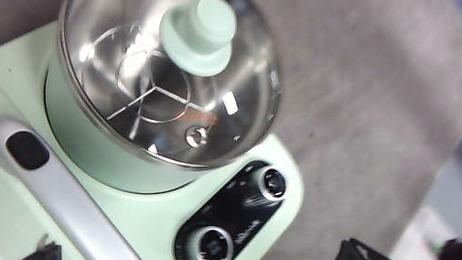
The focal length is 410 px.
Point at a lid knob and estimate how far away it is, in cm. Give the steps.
Location: (197, 29)
Endpoints: (160, 35), (233, 35)
Apparent size = 233 − 160 = 73 px
True size ≈ 4.4 cm
Depth = focal length × true size / apparent size = 410 × 4.4 / 73 = 24.7 cm
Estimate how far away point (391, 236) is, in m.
0.512
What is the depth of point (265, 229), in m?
0.370
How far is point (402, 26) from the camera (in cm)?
65.9
